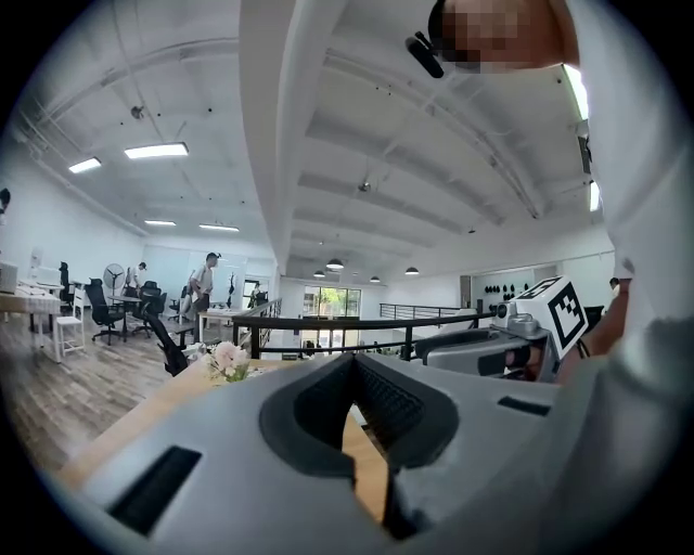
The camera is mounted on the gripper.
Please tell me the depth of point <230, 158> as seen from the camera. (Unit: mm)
The z-distance from the camera to point <230, 158> is 2396 millimeters.
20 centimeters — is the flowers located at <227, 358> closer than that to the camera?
no
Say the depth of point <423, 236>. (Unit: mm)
The z-distance from the camera to point <423, 236> is 5967 millimeters.
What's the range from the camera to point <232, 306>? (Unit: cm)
From the viewpoint of this photo, point <232, 306> is 460.0 centimeters away.
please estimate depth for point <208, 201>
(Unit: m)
The depth of point <208, 201> is 3.695 meters.
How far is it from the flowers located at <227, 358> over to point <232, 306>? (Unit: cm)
The 3D distance between the flowers located at <227, 358> and point <232, 306> comes to 549.7 centimeters.
